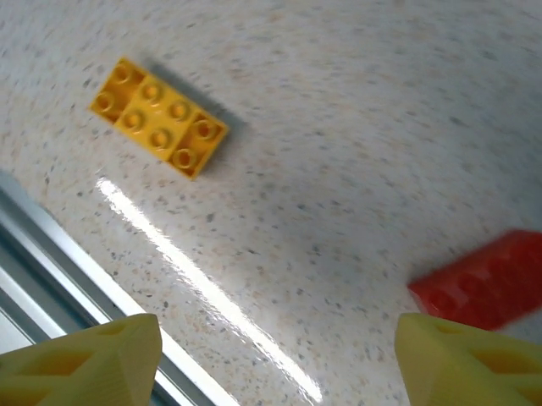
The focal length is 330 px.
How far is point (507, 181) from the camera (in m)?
0.169
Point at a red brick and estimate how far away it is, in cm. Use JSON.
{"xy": [487, 283], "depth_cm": 15.4}
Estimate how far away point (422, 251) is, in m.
0.172
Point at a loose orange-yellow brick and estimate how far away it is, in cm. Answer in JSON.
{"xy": [159, 117], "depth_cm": 15.8}
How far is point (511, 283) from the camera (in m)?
0.152
